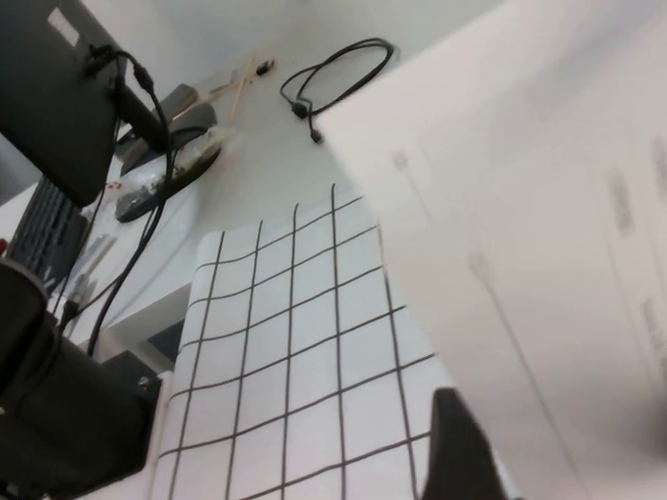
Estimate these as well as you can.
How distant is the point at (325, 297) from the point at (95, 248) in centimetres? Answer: 46.3 cm
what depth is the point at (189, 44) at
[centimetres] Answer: 116.1 cm
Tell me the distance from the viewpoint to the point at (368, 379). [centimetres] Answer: 40.4 cm
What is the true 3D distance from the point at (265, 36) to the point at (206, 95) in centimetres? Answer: 17.2 cm
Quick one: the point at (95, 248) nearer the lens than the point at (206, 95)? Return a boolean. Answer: True
